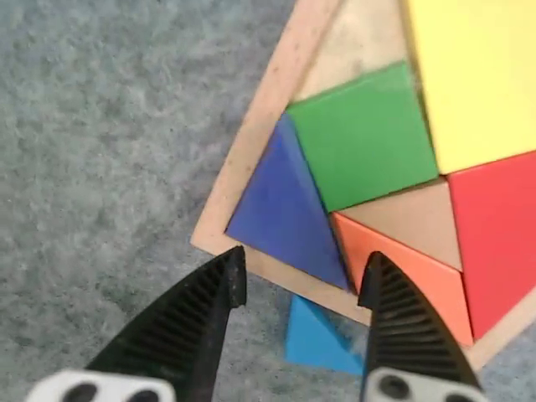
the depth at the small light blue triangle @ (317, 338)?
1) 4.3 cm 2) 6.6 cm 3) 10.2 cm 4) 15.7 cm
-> 4) 15.7 cm
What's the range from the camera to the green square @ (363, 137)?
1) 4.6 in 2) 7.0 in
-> 1) 4.6 in
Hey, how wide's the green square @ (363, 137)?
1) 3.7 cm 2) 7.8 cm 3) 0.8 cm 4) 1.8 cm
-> 1) 3.7 cm
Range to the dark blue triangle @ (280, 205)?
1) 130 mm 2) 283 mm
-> 1) 130 mm
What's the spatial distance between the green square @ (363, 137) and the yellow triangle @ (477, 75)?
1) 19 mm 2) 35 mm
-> 2) 35 mm
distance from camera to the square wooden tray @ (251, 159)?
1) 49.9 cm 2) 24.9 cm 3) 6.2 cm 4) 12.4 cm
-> 4) 12.4 cm
